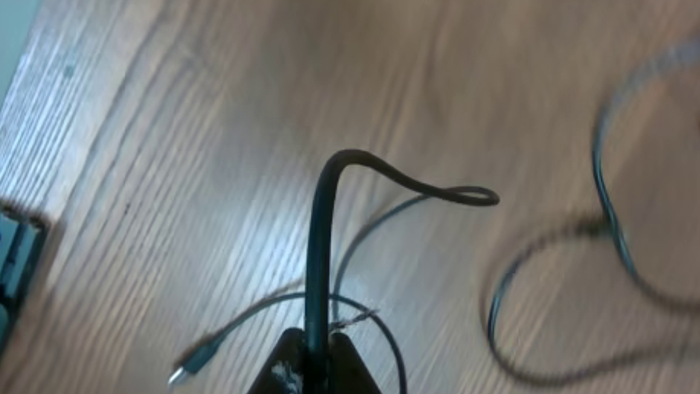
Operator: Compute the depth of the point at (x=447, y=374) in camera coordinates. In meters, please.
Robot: 0.396
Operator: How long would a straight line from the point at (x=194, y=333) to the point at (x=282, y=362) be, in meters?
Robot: 0.315
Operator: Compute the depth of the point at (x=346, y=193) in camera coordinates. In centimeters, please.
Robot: 36.3
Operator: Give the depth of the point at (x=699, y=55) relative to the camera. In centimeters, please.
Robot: 38.1
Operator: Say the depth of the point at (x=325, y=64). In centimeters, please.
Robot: 34.8
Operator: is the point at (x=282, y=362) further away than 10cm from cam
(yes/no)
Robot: No
